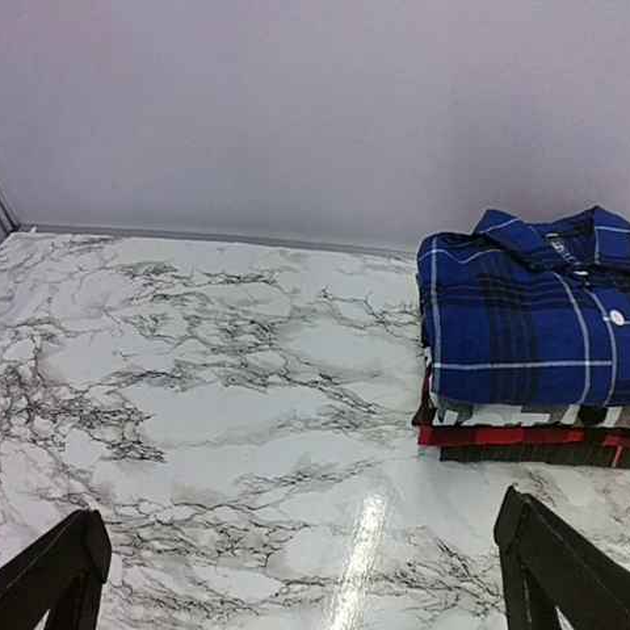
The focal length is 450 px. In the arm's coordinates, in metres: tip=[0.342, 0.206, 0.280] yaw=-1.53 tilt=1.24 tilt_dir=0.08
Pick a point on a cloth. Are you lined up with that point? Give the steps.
Cloth: at (584, 309)
Spot straight below the gripper: (338, 627)
Gap right in the image: about 0.195 m
Gap up in the image: about 0.162 m
Image right, in the arm's axes = (cos(yaw), sin(yaw)) = (cos(-1.53), sin(-1.53)) = (0.041, -0.999)
Image up, in the arm's axes = (-sin(yaw), cos(yaw)) = (0.999, 0.041)
Move = gap right * image right + gap up * image up = 0.195 * (0.041, -0.999) + 0.162 * (0.999, 0.041) = (0.170, -0.188) m
New position = tip + move = (0.342, 0.206) + (0.170, -0.188) = (0.512, 0.018) m
Distance to move = sqrt(0.170^2 + (-0.188)^2) = 0.253 m
Lined up (within 0.02 m)? 0.253 >= 0.02, so no
